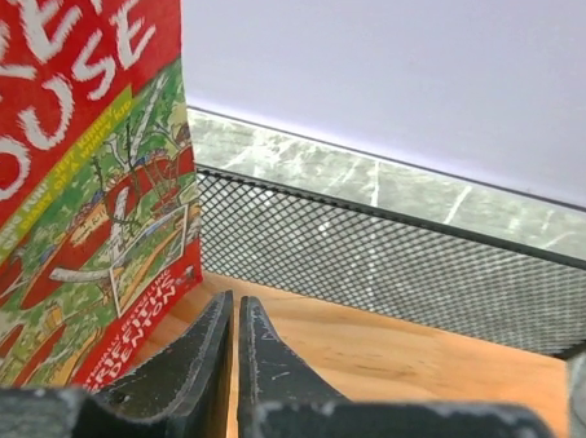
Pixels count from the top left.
Q: From this vantage point, how far off is the surface at (101, 242)?
(1) 144 mm
(2) 68 mm
A: (1) 144 mm
Q: Ranking the surface at (290, 393) and the surface at (201, 1) by distance from the camera, which comes out farther?
(1) the surface at (290, 393)
(2) the surface at (201, 1)
A: (2) the surface at (201, 1)
Q: Could you tell me how far apart the surface at (172, 7) and the surface at (558, 45) really are?
(1) 85 mm
(2) 216 mm
(3) 344 mm
(4) 135 mm
A: (3) 344 mm
